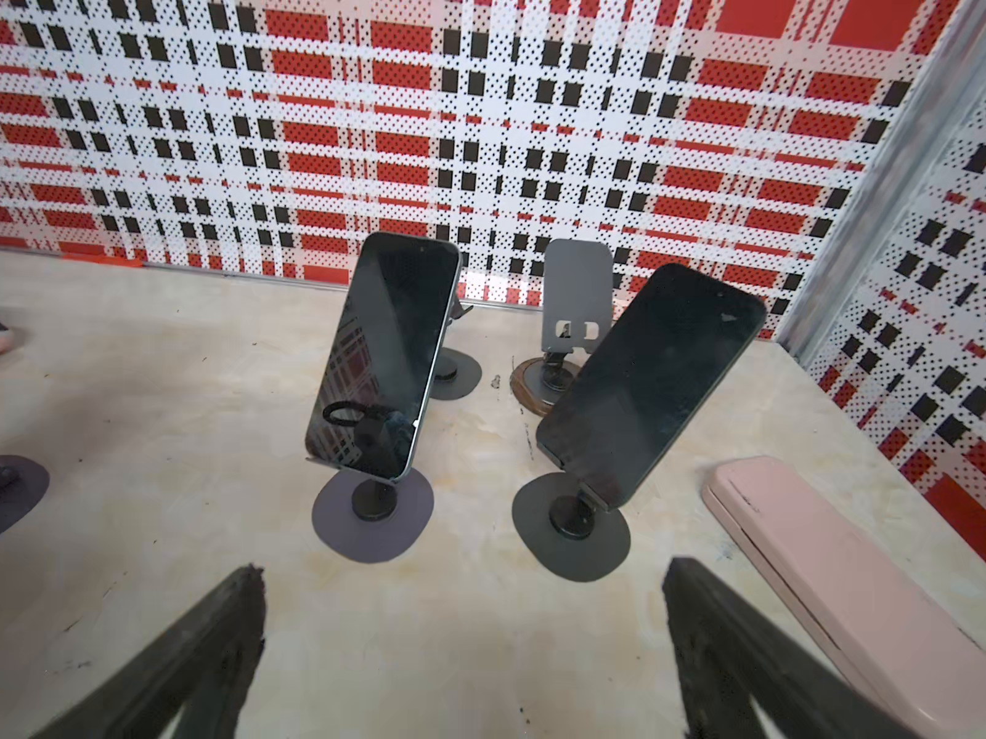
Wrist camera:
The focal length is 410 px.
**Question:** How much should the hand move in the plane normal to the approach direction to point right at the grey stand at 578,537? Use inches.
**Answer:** 3.3in right, 5.9in down

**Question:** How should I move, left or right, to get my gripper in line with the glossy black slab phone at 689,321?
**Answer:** right

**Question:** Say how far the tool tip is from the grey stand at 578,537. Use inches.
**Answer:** approximately 8.9in

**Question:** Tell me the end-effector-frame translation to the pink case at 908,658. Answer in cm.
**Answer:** 24.4cm right, 15.0cm down, 6.9cm forward

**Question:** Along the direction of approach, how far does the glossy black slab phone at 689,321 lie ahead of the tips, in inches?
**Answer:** approximately 7.0in

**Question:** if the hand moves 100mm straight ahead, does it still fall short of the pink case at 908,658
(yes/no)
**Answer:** no

